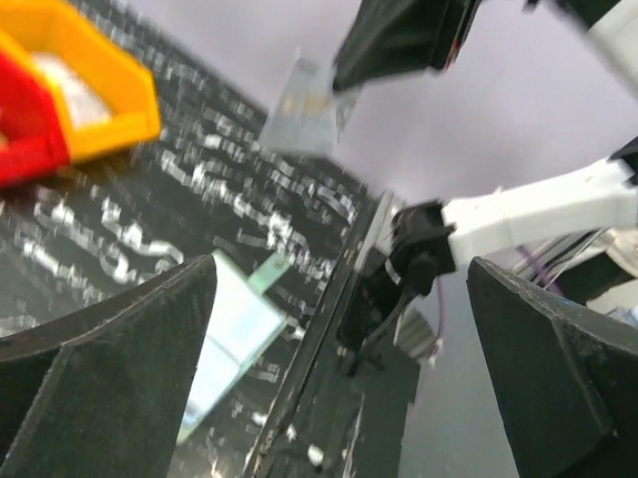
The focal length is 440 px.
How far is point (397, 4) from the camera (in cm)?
24.7
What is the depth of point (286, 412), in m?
0.394
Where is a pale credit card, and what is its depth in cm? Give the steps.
Pixel: (304, 125)
Edges: (292, 153), (332, 66)
Size in pixels = sqrt((332 - 292)^2 + (153 - 66)^2) = 96 px
Real size ≈ 5.4 cm
Depth = focal length * real size / size in pixels = 440 * 5.4 / 96 = 24.8 cm
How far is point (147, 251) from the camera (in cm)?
41.8
